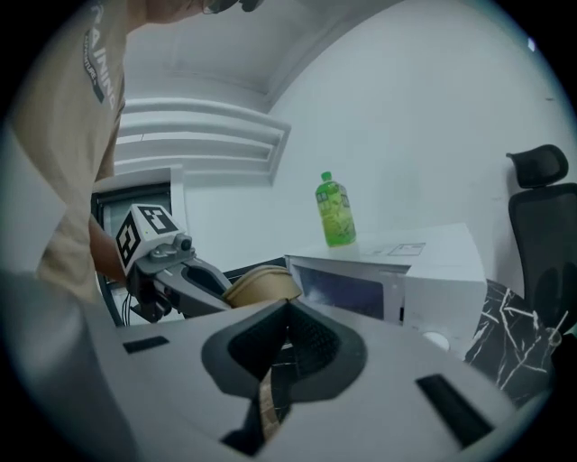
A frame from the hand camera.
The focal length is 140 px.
Length of the straight line joining the spot at <230, 303> and the microwave at pixel <398, 271>, in inches? Leave out the unit. 8.3
How much distance separates the camera from the microwave at pixel <398, 271>, in inches? Leave out the unit. 5.4
Camera distance of the container at pixel <262, 284>, in inches? Leave out the unit. 6.0
Tell me the distance from the camera to the spot at <270, 215>. In inches, please. Leave out the unit. 57.7
Which is closer: the spot at <363, 266>, the spot at <211, 145>? spot at <363, 266>
Which sits further from the lens, the spot at <230, 303> or the spot at <343, 320>? spot at <230, 303>
